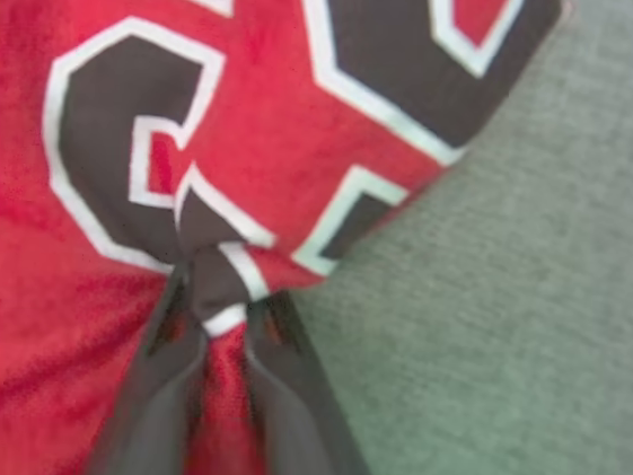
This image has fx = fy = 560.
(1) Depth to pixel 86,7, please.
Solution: 0.090 m.
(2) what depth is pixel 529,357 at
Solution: 0.099 m.
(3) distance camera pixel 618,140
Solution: 0.100 m.
